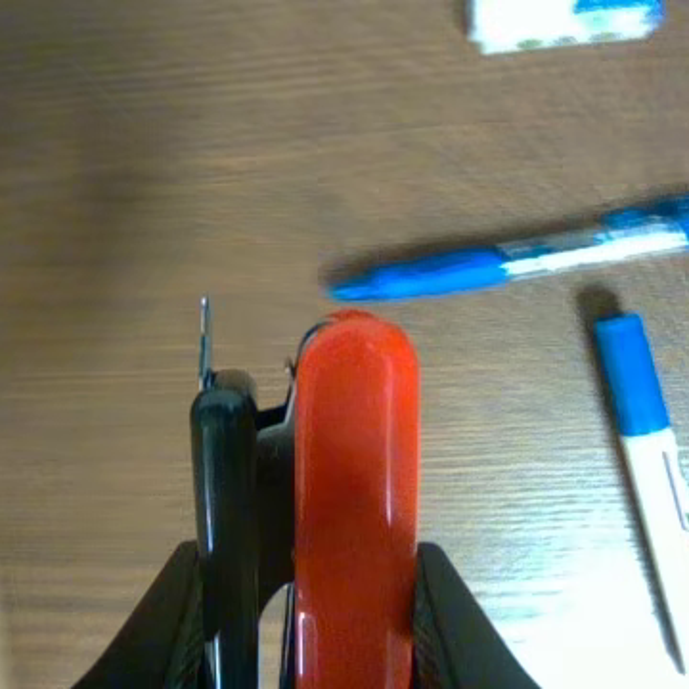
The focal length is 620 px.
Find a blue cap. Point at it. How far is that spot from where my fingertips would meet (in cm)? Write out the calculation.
Where the fingertips would meet: pixel (311, 571), depth ≈ 9.5 cm
Blue cap: pixel (638, 404), depth ≈ 19.6 cm
Ahead = object depth − fingertip depth = 19.6 − 9.5 = 10.1 cm
Right of the fingertips ≈ 10.4 cm
Down from the fingertips ≈ -1.5 cm
Total distance = √(ahead² + right² + down²) = √(10.1² + 10.4² + (-1.5)²) = 14.6 cm
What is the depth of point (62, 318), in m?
0.224
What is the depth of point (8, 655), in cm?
24.4
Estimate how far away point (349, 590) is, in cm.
8.0
